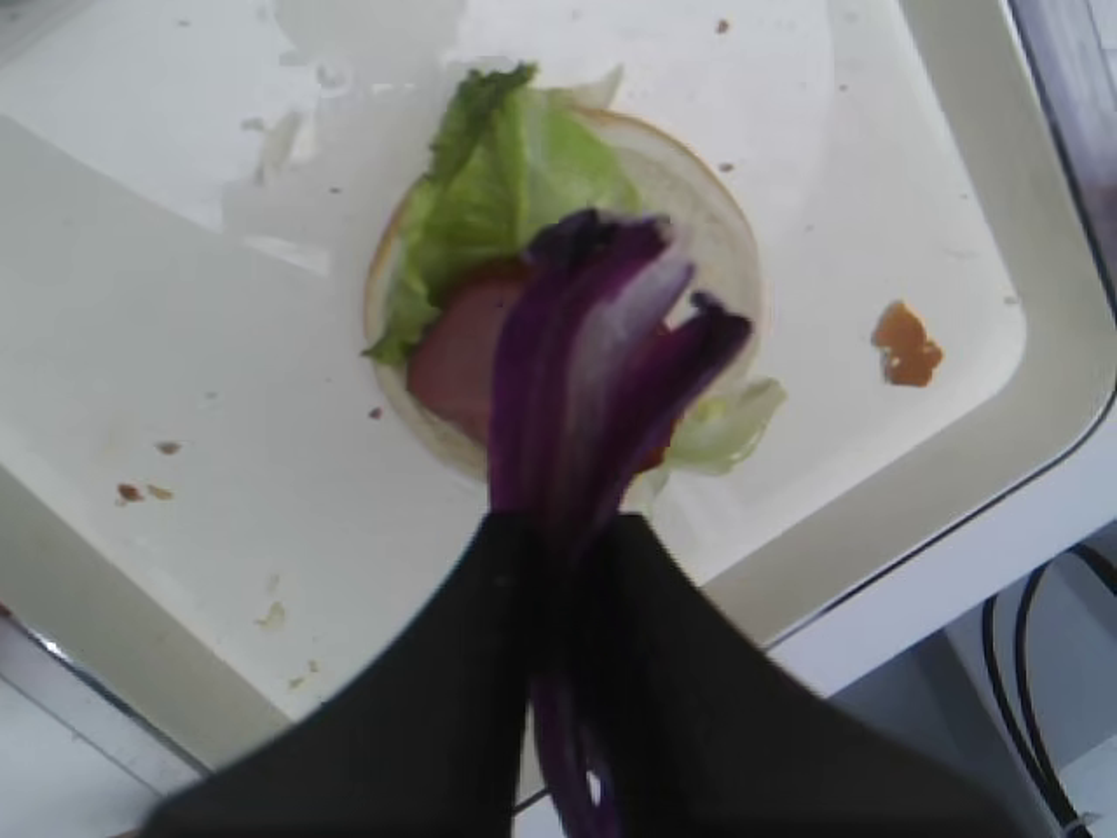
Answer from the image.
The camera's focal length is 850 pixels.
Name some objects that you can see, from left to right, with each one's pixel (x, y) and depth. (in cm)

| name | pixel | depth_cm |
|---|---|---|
| white tray | [203, 501] | 21.4 |
| brown food crumb | [274, 618] | 23.1 |
| pink ham slice | [451, 372] | 17.7 |
| green lettuce leaf | [512, 159] | 16.2 |
| round bread slice | [671, 180] | 18.9 |
| green lettuce leaf | [719, 432] | 20.9 |
| brown food crumb | [908, 355] | 23.4 |

